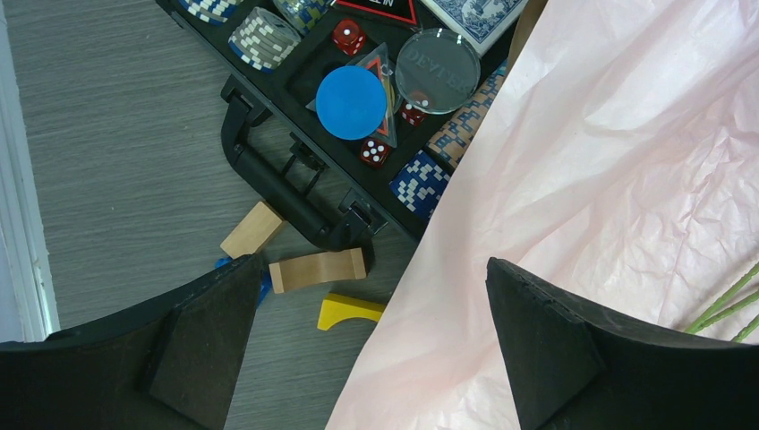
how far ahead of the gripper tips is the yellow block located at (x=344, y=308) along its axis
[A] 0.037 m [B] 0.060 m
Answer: B
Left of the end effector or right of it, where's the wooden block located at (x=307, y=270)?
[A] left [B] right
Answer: A
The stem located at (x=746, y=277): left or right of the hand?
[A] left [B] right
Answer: B
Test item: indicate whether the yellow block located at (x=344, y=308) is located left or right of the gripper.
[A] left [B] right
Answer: A
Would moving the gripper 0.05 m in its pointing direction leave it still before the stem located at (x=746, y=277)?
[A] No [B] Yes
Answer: B
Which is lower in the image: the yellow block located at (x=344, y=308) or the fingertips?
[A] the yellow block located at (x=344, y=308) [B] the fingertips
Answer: A
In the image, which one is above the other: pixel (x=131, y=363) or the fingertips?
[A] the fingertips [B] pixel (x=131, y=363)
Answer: A
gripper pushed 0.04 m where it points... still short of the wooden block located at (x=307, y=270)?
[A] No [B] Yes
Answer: B
